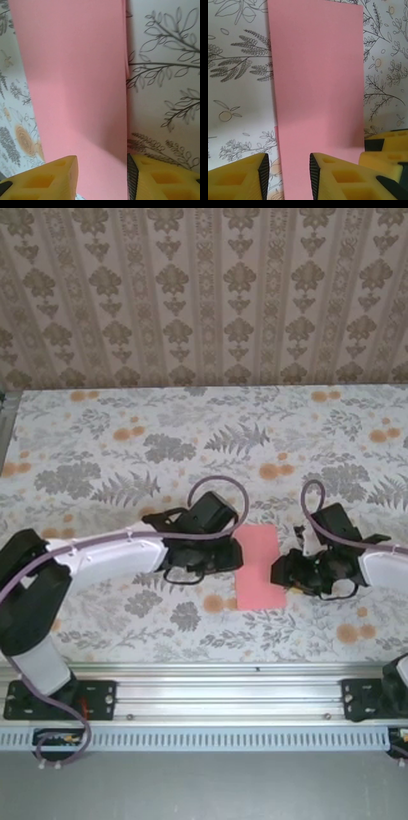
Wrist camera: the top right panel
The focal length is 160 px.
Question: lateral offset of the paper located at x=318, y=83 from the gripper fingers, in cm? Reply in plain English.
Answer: The lateral shift required before the jaws line up with the paper located at x=318, y=83 is 2.6 centimeters to the right.

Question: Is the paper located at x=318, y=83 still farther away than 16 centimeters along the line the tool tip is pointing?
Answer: No

